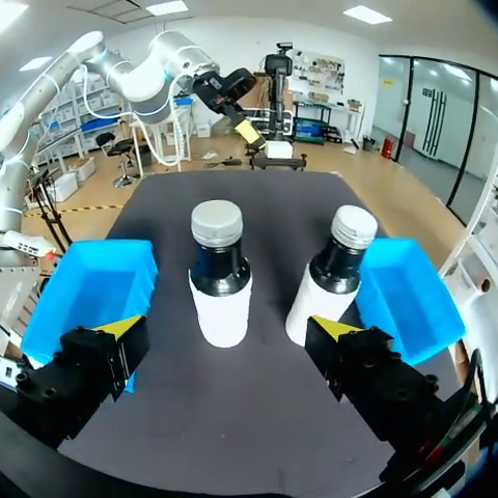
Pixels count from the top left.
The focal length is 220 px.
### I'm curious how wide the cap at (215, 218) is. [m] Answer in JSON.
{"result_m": 0.04}

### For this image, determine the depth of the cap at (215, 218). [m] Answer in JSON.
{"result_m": 0.16}

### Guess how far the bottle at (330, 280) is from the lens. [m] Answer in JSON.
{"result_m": 0.19}

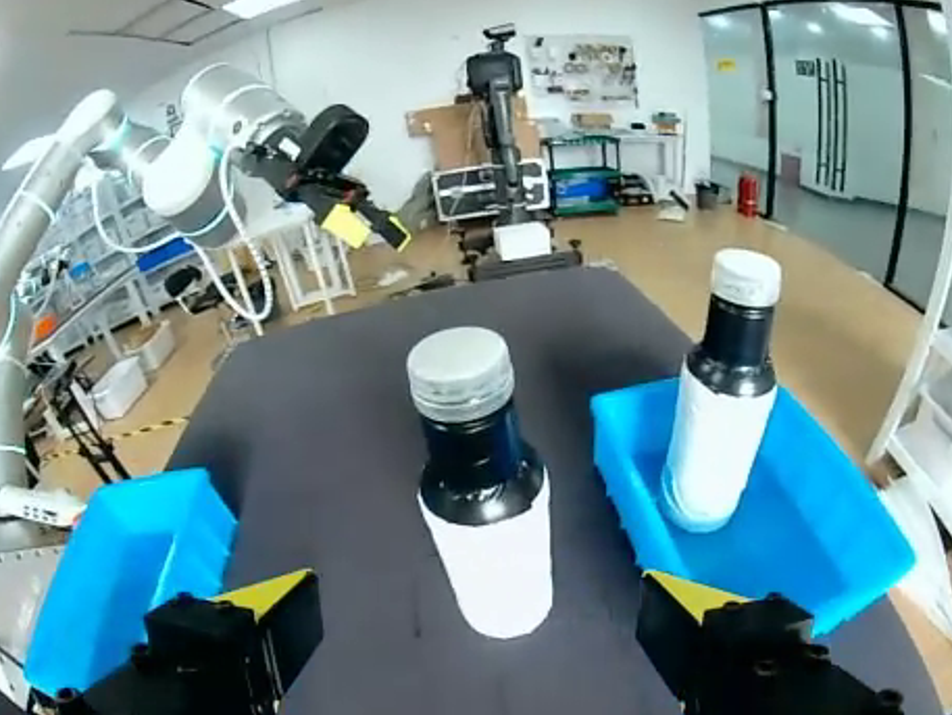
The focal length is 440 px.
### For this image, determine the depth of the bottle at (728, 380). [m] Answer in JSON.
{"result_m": 0.22}

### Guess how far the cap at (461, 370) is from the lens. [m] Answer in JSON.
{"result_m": 0.16}

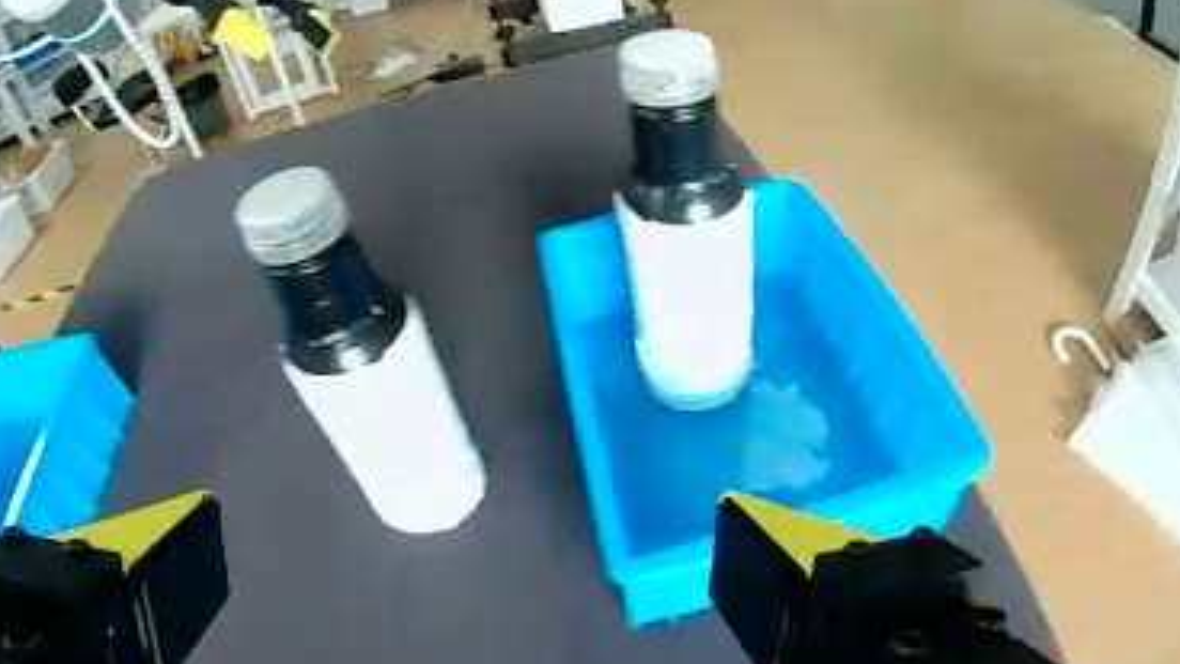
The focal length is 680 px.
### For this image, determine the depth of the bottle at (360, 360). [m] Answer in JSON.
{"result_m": 0.27}

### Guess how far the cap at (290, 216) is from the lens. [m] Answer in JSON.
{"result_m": 0.24}

